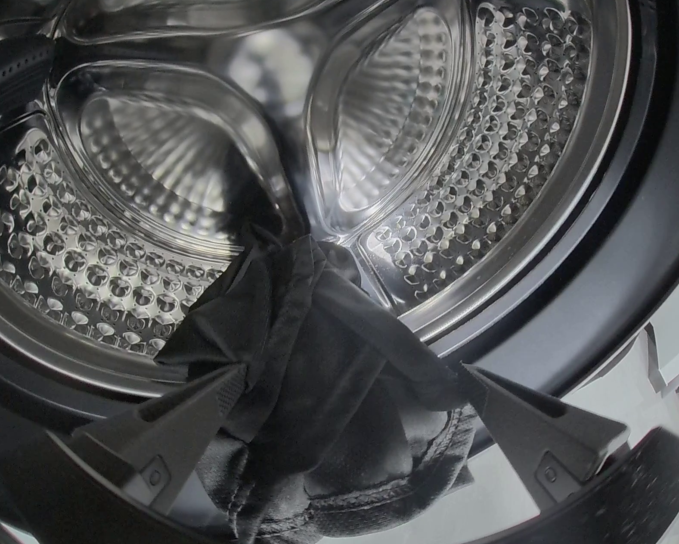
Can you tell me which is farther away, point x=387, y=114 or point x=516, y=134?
point x=387, y=114
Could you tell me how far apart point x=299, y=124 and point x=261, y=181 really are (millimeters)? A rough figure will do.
approximately 79 mm
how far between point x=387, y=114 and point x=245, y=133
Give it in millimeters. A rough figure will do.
approximately 169 mm
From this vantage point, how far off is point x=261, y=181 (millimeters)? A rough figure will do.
approximately 242 mm
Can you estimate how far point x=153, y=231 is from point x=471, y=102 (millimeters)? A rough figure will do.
approximately 426 mm
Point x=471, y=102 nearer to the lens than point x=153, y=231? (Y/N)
Y
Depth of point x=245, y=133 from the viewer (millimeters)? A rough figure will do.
approximately 195 mm
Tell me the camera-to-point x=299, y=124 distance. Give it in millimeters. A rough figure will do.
approximately 201 mm
